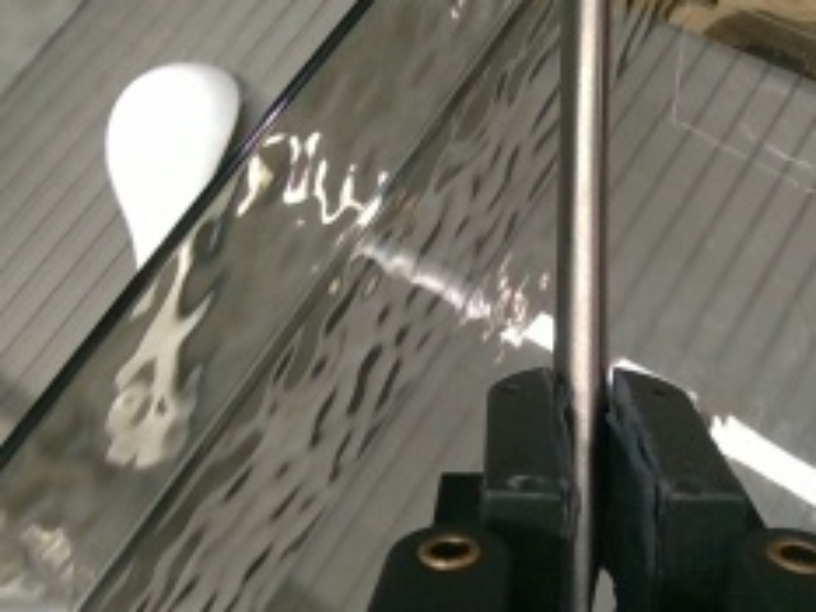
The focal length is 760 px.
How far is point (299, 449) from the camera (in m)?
0.174
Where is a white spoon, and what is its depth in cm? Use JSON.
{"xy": [173, 124], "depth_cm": 23.0}
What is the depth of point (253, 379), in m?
0.143
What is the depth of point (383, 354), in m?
0.189
